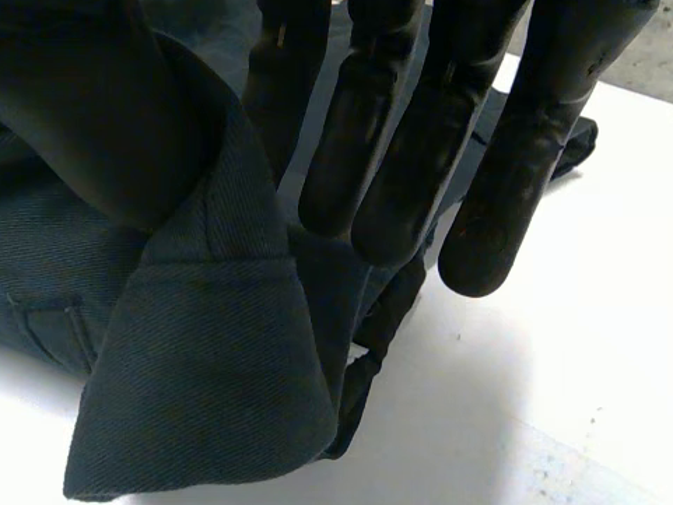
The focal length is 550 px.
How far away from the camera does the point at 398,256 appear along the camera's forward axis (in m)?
0.123

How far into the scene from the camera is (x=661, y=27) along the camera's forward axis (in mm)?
570

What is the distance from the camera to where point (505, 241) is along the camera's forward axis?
116 mm

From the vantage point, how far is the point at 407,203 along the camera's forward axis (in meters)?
0.121

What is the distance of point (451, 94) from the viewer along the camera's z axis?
0.407ft

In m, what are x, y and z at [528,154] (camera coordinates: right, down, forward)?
(0.039, -0.020, 0.116)

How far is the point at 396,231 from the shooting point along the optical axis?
4.77 inches

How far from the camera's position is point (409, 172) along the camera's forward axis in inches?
4.80

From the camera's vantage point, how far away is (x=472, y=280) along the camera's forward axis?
117 millimetres

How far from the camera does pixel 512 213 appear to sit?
11.6 cm

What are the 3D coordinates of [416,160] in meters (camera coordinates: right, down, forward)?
(0.017, -0.020, 0.122)
